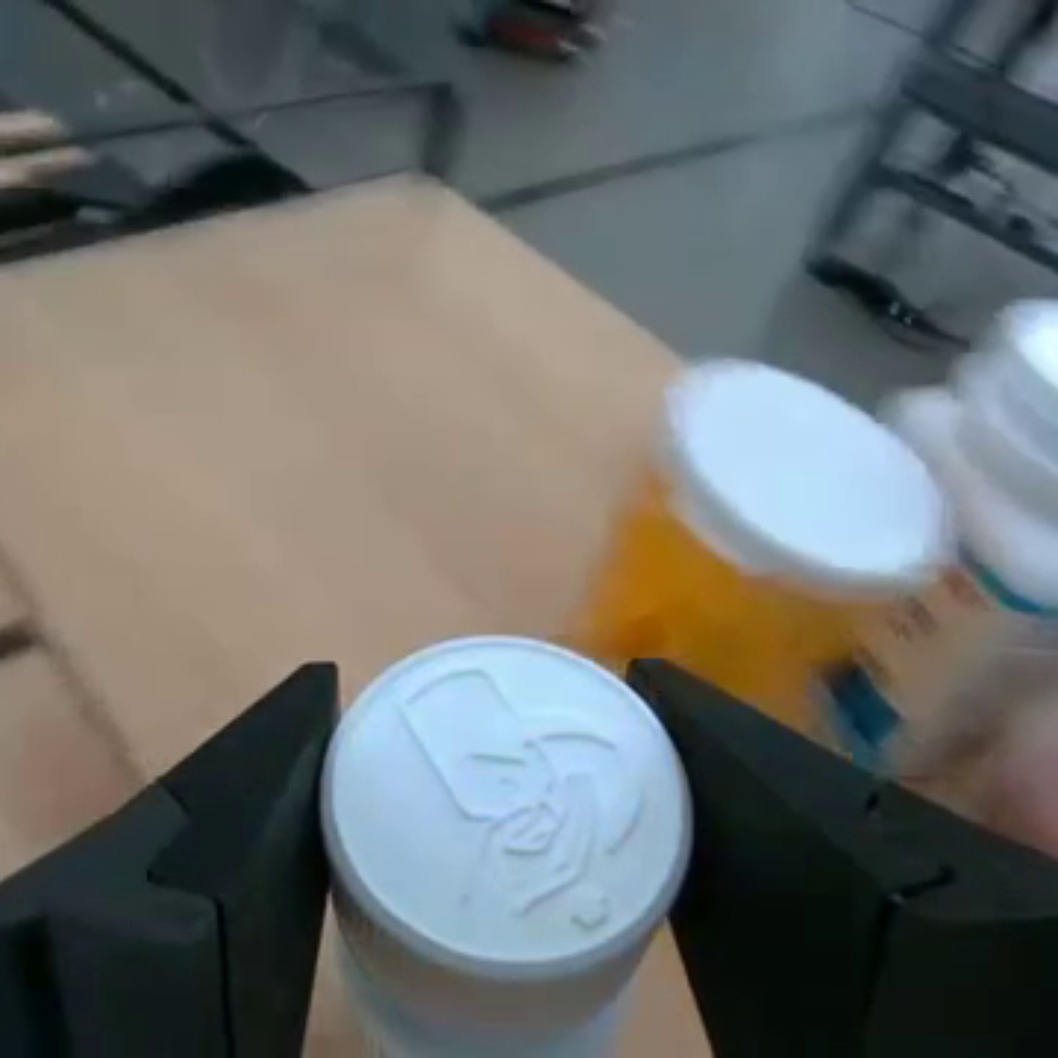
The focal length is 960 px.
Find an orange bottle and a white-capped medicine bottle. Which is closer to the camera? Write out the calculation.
Orange bottle: pixel (753, 559), depth ≈ 13.5 cm
White-capped medicine bottle: pixel (506, 792), depth ≈ 8.0 cm
Depths: 8.0 < 13.5
Answer: white-capped medicine bottle
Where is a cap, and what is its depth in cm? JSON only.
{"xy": [360, 809], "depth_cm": 7.9}
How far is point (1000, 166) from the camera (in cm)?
219.9
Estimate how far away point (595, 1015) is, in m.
0.086
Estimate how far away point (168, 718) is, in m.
0.174
